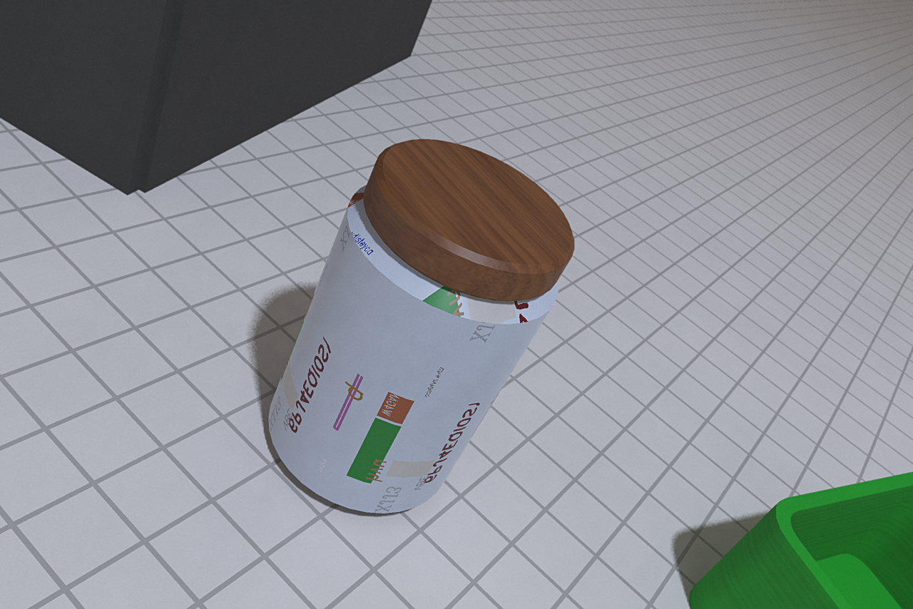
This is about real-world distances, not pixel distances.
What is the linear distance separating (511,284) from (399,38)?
17.09 inches

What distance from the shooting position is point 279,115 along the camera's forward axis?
50.3 centimetres

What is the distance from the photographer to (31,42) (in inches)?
14.82

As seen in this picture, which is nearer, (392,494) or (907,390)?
(392,494)

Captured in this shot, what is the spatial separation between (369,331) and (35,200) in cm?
20.3

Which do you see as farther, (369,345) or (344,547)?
(344,547)

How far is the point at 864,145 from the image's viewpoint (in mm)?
1073

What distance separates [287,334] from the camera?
0.37 m

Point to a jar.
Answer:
[416, 323]

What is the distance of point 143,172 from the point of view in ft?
1.31

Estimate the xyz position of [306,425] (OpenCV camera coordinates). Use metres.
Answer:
(-0.053, 0.043, 0.292)

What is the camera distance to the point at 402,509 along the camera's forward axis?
0.31 meters

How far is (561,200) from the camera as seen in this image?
1.927 feet

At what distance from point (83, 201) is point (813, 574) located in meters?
0.34

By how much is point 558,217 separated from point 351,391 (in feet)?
0.30

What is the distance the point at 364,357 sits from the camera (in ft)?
0.87

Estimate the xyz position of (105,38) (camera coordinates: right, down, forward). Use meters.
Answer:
(-0.154, -0.117, 0.361)

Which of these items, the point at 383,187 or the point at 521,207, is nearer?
the point at 383,187
